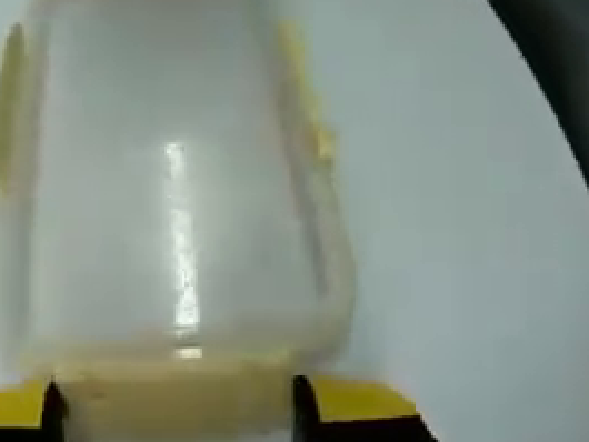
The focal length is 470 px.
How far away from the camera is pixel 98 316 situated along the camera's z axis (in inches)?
5.16

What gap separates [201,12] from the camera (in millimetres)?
189

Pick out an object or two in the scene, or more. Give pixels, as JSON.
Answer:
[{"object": "clear food container", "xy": [167, 194]}]

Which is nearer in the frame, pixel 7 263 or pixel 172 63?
pixel 7 263

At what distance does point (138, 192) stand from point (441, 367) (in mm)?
116

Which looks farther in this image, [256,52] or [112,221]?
[256,52]

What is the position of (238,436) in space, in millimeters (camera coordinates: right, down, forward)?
(-13, 62, 125)

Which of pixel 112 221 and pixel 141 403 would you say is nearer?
pixel 141 403

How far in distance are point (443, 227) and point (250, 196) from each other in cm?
7.1

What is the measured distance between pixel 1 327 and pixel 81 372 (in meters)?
0.031

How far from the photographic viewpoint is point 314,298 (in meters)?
0.146

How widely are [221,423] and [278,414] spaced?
0.65 inches

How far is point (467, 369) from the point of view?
0.479 ft

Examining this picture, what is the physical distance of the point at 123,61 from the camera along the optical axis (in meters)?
0.170

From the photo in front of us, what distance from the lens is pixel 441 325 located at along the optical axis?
0.150 meters

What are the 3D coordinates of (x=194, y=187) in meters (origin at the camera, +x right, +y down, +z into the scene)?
(-0.033, -0.011, 0.154)

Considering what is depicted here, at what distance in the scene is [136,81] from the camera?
6.59 inches

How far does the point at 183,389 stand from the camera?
0.391 ft
